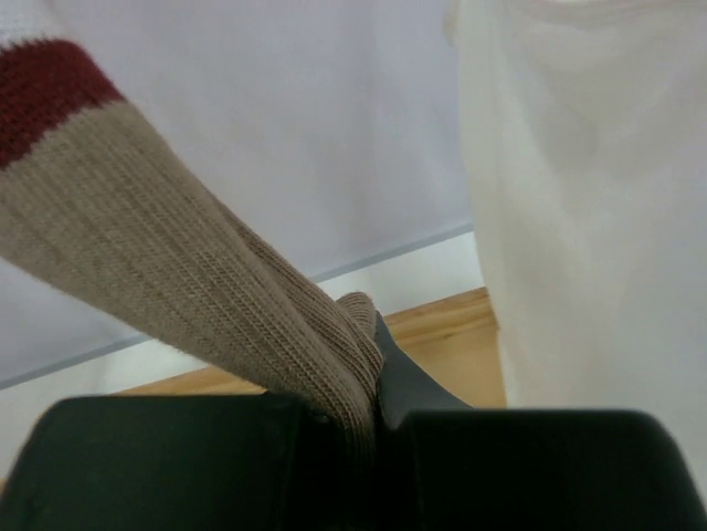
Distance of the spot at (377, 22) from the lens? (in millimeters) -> Approximately 445 mm.
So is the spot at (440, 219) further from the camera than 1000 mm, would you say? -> No
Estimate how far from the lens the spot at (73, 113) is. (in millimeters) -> It's about 63 mm away.
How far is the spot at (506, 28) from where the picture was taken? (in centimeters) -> Somewhere near 20.7 cm.
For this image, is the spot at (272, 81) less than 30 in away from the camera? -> Yes
